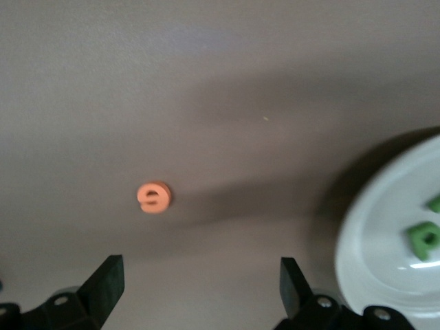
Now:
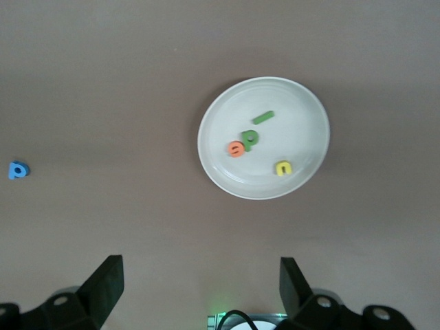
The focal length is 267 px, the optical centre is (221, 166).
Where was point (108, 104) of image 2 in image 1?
[166, 230]
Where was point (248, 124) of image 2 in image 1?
[418, 211]
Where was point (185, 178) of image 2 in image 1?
hidden
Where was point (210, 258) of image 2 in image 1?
out of view
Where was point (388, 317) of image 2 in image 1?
on the gripper
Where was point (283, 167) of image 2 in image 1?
out of view
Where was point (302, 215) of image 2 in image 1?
out of view
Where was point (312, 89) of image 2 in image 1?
out of view
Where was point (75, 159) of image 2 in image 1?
[128, 318]
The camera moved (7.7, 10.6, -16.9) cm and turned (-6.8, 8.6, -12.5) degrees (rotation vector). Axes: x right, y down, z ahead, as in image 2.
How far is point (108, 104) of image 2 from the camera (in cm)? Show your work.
Same point in image 1: (166, 230)
Lens distortion: small
Without the rotation = (166, 230) rotated by (6.8, -8.6, 12.5) degrees = (115, 182)
Parallax in y = 182 - 104 = 78 px
Pixels from centre = 182 - 166 = 16 px
Depth = (focal length · move down - pixels from centre · move ahead) / parallax = (267 · 10.6 - 16 · (-16.9)) / 78 = (2830.2 - (-270.4)) / 78 = 3100.6 / 78 = 39.8 cm
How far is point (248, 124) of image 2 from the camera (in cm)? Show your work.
Same point in image 1: (418, 211)
Lens distortion: small
Without the rotation = (418, 211) rotated by (6.8, -8.6, 12.5) degrees = (350, 210)
Parallax in x = 350 - 248 = 102 px
Pixels from centre = 350 - 221 = 129 px
Depth = (focal length · move right - pixels from centre · move ahead) / parallax = (267 · 7.7 - 129 · (-16.9)) / 102 = (2055.9 - (-2180.1)) / 102 = 4236 / 102 = 41.5 cm
